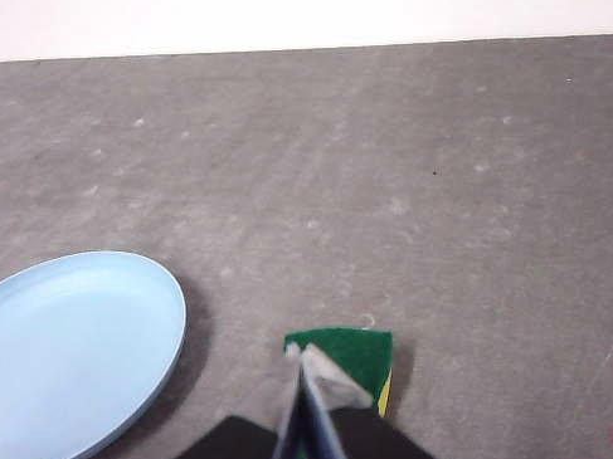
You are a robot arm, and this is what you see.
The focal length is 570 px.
The camera is separated from the spot at (210, 369) by 0.379m.
Between the spot at (437, 453) and the spot at (355, 1), the object deeper in the scene is the spot at (355, 1).
Measured point to point, the spot at (437, 453) and the spot at (210, 369) are 0.157m apart.
The estimated depth of the spot at (607, 449) from the camera is 0.293m.
The spot at (348, 389) has a depth from the camera of 0.106m.
